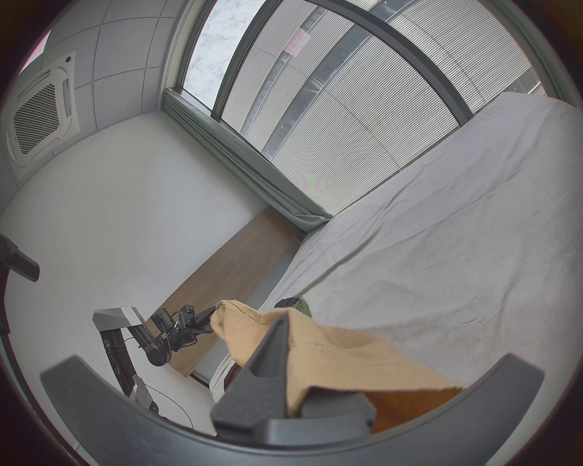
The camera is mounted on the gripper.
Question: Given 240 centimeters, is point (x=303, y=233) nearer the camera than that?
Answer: yes

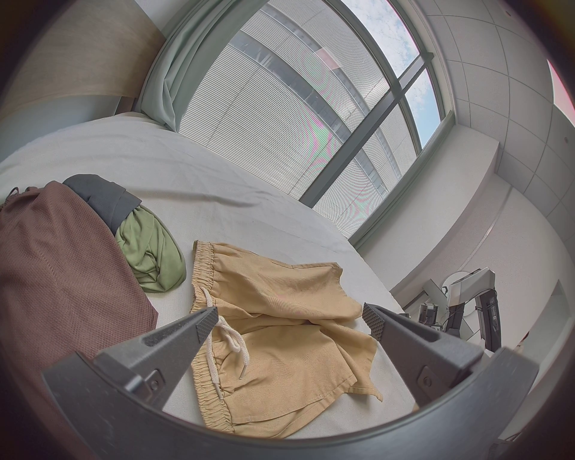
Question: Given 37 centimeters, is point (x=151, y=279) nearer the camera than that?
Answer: yes

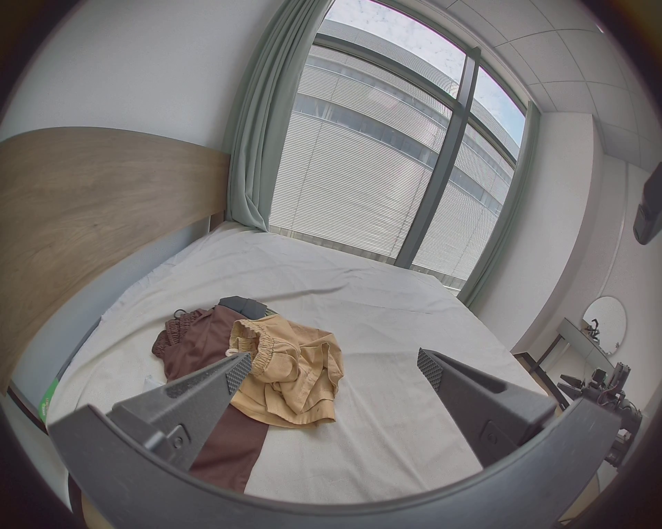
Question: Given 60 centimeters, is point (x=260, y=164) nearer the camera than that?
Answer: no

